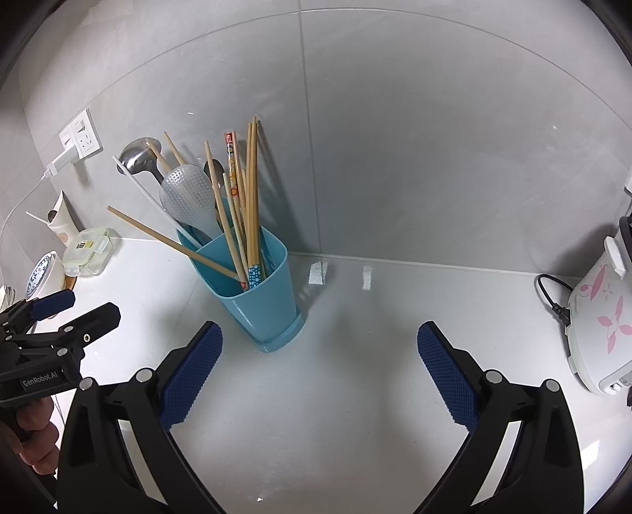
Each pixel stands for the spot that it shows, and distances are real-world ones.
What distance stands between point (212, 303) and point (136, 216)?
0.275 metres

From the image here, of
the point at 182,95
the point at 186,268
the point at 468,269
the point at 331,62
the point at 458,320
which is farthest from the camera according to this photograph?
the point at 186,268

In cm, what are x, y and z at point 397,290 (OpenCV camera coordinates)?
(10.9, 4.7, 34.0)

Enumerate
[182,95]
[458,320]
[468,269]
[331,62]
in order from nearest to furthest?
[331,62], [182,95], [458,320], [468,269]

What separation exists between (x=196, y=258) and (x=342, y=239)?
0.679 feet

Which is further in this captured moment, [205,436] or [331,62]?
[205,436]

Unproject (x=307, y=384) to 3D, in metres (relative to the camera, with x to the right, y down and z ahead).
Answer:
(-0.018, 0.151, 0.261)

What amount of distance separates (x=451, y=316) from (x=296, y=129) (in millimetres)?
314

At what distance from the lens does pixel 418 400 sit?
0.235 metres

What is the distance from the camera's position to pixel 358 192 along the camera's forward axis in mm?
290

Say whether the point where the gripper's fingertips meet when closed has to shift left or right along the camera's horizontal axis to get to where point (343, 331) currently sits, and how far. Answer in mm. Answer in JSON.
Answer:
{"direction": "right", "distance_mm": 26}

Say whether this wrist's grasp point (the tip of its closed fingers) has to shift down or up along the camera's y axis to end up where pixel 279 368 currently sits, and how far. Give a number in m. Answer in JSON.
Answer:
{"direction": "down", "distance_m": 0.100}

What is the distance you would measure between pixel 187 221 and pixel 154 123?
6.30 inches

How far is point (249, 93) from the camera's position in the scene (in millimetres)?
210

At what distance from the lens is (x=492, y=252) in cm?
31.7

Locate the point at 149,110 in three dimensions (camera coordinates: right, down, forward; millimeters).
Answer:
(-236, -200, 222)

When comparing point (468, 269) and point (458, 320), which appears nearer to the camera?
point (458, 320)

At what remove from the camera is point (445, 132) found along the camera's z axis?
8.19 inches

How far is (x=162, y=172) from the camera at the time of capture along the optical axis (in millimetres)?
244

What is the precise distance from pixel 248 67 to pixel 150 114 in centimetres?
16.3

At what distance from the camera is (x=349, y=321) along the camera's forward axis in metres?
0.314

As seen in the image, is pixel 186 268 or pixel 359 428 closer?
pixel 359 428

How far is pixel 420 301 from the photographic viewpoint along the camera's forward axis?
325 mm

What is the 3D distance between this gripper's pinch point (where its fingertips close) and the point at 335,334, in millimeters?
185

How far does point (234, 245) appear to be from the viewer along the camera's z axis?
0.252m

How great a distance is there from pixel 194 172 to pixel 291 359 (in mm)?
252

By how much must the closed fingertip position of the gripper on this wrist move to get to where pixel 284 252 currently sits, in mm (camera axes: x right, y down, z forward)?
(-35, -41, 93)
